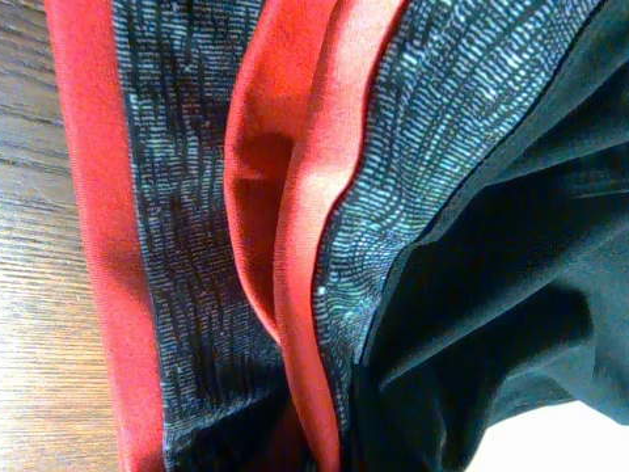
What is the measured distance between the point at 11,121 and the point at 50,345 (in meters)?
0.069

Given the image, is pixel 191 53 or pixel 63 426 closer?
pixel 191 53

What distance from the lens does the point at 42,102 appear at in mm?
89

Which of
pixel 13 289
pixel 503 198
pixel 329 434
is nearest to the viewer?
pixel 329 434

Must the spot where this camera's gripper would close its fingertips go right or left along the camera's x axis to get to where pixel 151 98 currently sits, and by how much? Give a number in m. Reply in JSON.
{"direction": "left", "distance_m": 0.035}

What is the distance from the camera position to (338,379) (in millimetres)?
79

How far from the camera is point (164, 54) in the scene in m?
0.078

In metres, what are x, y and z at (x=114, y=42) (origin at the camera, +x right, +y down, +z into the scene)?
(-0.035, -0.034, 0.077)

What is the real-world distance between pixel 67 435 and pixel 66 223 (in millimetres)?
92

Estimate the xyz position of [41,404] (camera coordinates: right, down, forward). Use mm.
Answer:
(-88, 55, 142)

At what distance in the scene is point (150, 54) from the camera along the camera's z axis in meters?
0.078

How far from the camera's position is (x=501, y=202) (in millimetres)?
136

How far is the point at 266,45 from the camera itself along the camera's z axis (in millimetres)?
78

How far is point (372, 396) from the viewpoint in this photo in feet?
0.248

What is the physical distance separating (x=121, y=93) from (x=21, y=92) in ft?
0.080

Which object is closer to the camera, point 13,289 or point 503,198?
point 13,289

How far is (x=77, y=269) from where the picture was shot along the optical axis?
115mm

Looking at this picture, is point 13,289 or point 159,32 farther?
point 13,289

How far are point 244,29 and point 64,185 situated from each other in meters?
0.056

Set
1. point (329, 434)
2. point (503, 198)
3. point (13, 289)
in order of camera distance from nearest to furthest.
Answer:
point (329, 434), point (13, 289), point (503, 198)

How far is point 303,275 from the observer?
74 mm

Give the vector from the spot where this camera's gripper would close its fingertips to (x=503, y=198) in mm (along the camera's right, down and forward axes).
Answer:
(57, -46, 41)

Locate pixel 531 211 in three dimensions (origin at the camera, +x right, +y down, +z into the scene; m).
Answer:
(0.074, -0.008, 0.139)

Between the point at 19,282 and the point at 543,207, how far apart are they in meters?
0.157

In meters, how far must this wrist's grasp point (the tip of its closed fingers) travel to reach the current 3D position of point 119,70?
0.077

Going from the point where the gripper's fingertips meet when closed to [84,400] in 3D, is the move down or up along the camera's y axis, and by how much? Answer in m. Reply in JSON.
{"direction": "down", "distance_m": 0.021}
